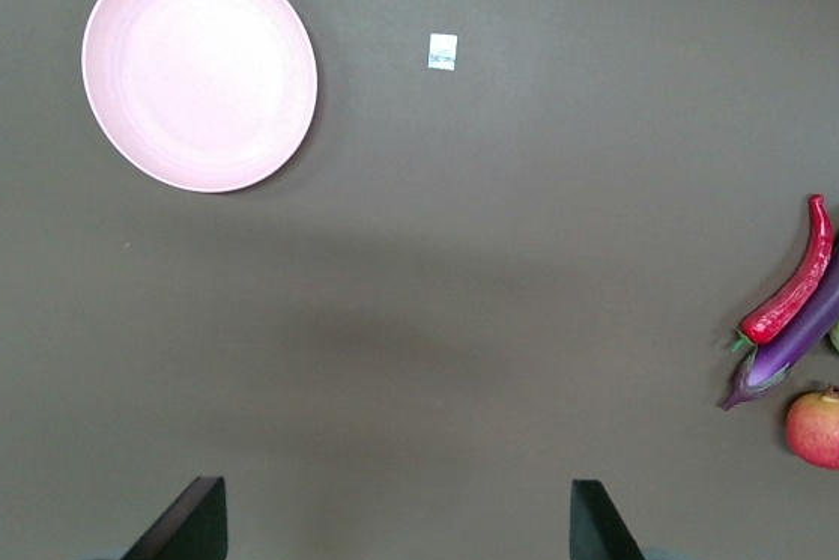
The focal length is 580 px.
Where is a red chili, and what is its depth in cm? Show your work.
Pixel: (791, 292)
Opposite edges: (756, 344), (828, 215)
Size in the image = sqrt((828 - 756)^2 + (344 - 215)^2) = 148 px
True size: about 14.5 cm
Distance = focal length * true size / size in the image = 580 * 14.5 / 148 = 56.8 cm
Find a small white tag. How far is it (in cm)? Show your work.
Pixel: (442, 51)
Opposite edges: (441, 70), (444, 33)
Size in the image = sqrt((444 - 441)^2 + (70 - 33)^2) = 37 px
True size: about 3.3 cm
Distance = focal length * true size / size in the image = 580 * 3.3 / 37 = 51.7 cm
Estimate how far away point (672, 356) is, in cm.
61.3
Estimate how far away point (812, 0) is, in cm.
53.2
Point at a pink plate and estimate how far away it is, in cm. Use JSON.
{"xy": [200, 70], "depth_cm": 52.1}
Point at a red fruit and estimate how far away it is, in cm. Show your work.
Pixel: (829, 429)
Opposite edges: (829, 387), (829, 468)
Size in the image = 468 - 387 = 81 px
True size: about 8.2 cm
Distance = focal length * true size / size in the image = 580 * 8.2 / 81 = 58.7 cm
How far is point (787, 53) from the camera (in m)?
0.543
